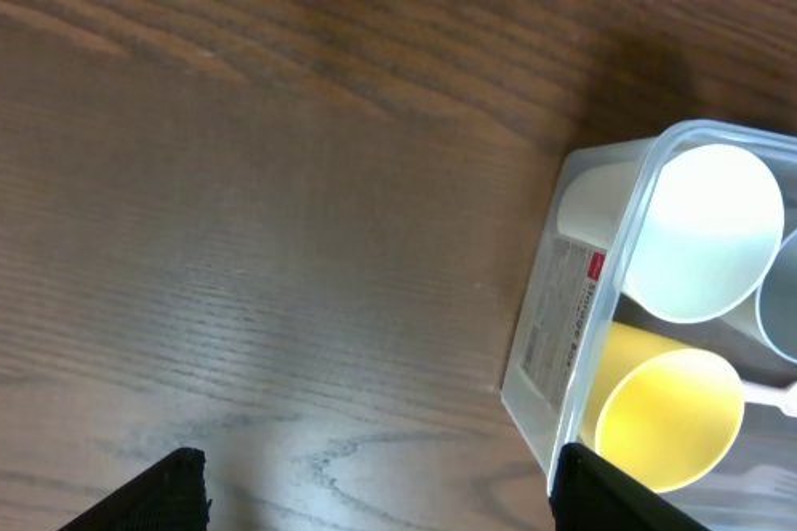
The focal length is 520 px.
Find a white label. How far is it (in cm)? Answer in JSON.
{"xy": [573, 271], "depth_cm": 25.4}
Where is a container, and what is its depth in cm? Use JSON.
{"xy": [786, 493], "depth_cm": 38.4}
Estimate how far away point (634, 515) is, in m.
0.067
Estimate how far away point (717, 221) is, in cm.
22.6
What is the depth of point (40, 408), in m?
0.297
